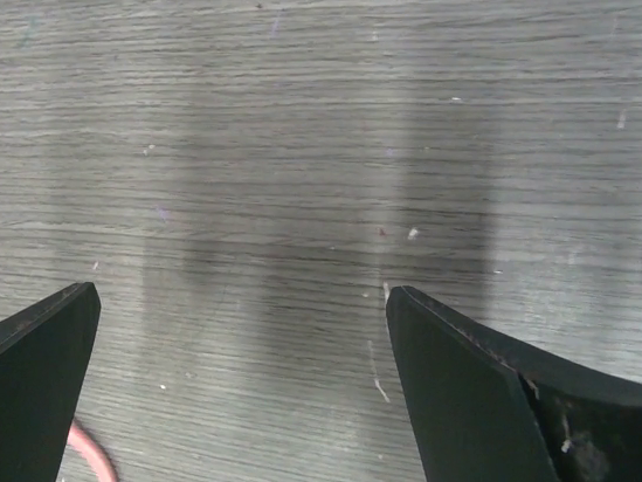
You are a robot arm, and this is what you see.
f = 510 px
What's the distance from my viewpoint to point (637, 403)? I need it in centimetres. Approximately 6.8cm.
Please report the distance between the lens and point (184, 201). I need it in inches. Depth: 6.7in.
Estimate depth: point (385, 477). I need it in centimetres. Its depth is about 16.9cm.
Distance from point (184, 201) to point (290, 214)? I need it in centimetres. Straight line: 3.8cm.
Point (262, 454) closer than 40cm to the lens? yes
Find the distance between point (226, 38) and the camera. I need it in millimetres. Somewhere near 164mm.
